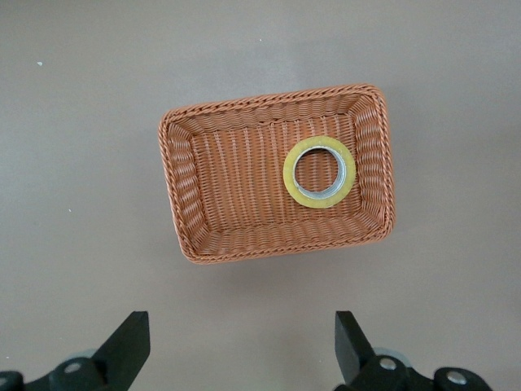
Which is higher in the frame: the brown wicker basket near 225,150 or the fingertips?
the brown wicker basket near 225,150
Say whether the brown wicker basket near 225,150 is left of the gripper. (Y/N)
Y
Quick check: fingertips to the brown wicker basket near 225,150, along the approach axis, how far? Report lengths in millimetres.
377 millimetres
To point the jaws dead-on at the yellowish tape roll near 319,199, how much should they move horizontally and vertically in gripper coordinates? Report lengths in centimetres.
right by 9.8 centimetres and up by 3.2 centimetres
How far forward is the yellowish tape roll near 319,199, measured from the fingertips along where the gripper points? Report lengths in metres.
0.334 metres
